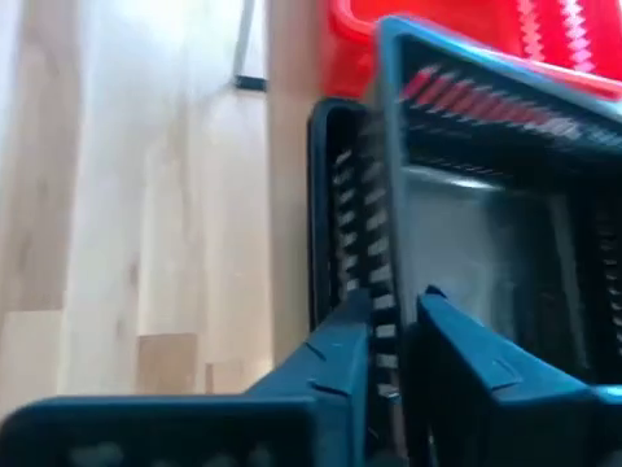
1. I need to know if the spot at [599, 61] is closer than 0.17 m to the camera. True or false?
False
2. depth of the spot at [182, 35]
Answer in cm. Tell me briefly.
The range from the camera to the spot at [182, 35] is 35.9 cm.
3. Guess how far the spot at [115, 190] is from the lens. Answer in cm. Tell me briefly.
The spot at [115, 190] appears at a camera distance of 31.6 cm.
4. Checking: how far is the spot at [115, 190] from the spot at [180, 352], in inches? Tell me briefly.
The spot at [115, 190] and the spot at [180, 352] sit about 4.9 in from each other.
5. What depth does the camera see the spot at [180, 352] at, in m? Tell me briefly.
The z-distance from the camera to the spot at [180, 352] is 0.303 m.
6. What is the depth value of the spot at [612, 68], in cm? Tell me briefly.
The spot at [612, 68] sits 22.1 cm from the camera.
